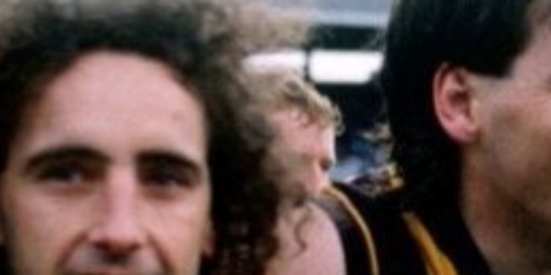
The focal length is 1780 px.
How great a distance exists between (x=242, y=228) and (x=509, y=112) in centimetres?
70

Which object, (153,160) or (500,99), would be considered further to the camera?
(500,99)

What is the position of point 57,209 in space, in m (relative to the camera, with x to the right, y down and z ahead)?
(-0.31, 0.10, 2.56)

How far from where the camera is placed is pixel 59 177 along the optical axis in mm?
2592

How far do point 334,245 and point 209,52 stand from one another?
27.6 inches

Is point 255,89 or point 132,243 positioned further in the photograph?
point 255,89

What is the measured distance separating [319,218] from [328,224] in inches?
0.9

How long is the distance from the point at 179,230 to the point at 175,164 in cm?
10

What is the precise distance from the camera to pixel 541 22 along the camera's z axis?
3371mm

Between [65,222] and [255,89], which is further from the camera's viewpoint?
[255,89]

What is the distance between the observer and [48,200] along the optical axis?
8.41ft

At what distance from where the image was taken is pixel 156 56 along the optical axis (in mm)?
2758

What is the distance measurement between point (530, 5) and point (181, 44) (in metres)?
0.86

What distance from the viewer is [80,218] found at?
8.34ft

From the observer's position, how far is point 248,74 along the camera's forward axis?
3.01 meters

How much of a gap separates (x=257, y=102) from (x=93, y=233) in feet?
1.84

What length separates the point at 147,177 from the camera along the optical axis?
262cm

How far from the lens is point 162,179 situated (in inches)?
104

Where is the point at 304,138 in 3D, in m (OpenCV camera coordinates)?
(0.07, 0.00, 4.34)

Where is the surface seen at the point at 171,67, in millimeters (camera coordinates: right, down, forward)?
(-161, -108, 2768)

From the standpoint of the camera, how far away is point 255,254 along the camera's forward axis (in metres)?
2.97
